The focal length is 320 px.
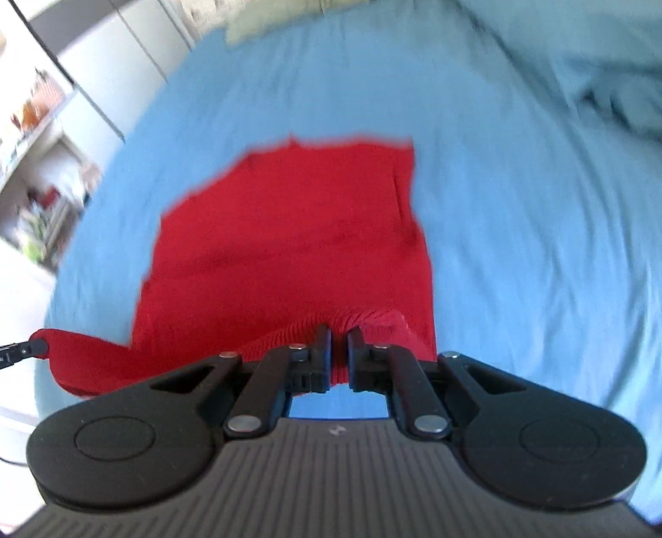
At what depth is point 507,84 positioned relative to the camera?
15.69 inches

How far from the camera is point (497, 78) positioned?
417 millimetres

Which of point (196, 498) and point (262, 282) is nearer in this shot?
point (196, 498)

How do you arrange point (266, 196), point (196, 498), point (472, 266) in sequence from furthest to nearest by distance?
point (266, 196) > point (472, 266) > point (196, 498)

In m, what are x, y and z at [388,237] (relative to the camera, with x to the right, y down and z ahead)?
(0.059, -0.033, 0.322)

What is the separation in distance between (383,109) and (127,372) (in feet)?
1.756

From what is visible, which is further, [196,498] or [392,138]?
[392,138]

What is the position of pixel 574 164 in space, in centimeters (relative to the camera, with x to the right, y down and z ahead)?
(29.6, -12.7, 28.7)

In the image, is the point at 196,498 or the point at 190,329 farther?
the point at 190,329

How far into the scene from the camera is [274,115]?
1.973ft

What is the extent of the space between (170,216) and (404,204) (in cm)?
38.9

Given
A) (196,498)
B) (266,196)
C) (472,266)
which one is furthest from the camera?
(266,196)

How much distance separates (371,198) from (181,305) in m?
0.264

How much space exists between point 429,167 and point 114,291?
1.809ft

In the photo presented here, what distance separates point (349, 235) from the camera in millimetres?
336

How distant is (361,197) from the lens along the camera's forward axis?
0.377 m

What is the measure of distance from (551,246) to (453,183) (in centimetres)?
13.7

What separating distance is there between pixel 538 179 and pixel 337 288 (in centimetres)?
26.6

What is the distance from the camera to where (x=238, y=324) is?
12.23 inches

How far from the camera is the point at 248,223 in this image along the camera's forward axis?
1.307 feet

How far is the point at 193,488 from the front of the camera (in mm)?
40

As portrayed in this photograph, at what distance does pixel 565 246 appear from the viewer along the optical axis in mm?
257

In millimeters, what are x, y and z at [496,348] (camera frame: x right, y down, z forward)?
(141, 68, 239)
